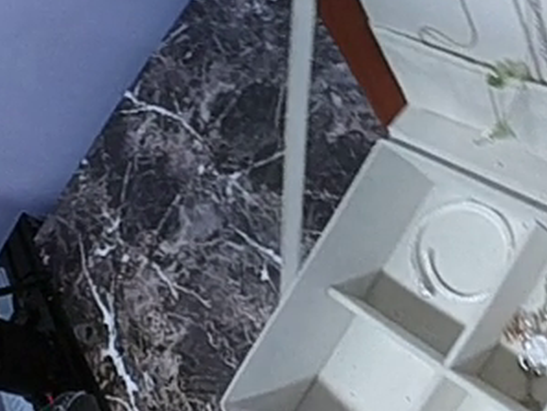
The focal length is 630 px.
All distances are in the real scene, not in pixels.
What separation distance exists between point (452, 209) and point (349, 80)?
5.37 inches

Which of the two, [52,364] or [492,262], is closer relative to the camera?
[492,262]

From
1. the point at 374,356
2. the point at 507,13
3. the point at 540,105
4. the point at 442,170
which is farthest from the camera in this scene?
the point at 374,356

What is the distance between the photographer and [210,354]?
427 millimetres

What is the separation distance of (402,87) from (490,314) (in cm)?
11.8

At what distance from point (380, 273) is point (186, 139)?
0.791ft

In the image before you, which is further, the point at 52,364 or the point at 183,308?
the point at 52,364

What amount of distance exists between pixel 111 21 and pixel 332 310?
439 millimetres

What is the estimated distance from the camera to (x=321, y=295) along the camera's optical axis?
33.3cm

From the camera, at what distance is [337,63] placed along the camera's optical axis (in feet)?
1.461

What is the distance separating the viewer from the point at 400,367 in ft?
1.069

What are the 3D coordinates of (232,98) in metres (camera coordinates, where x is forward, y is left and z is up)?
(0.513, 0.034, 0.087)

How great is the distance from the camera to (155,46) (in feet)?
2.233

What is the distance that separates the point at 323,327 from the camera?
34.5 centimetres

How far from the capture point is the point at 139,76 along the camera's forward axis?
0.633 m

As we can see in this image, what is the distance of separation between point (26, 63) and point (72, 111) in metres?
0.077

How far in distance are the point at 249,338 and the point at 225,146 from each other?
6.29 inches

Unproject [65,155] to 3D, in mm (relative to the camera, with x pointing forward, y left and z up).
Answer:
(684, 234, 51)

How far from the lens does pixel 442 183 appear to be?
0.349 metres

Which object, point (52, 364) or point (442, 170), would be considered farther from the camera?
point (52, 364)

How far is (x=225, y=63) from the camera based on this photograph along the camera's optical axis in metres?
0.539

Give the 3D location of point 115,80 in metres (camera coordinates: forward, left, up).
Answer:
(0.676, 0.177, 0.134)

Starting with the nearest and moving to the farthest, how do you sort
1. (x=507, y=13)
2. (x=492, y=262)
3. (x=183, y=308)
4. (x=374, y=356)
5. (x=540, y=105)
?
(x=507, y=13), (x=540, y=105), (x=492, y=262), (x=374, y=356), (x=183, y=308)
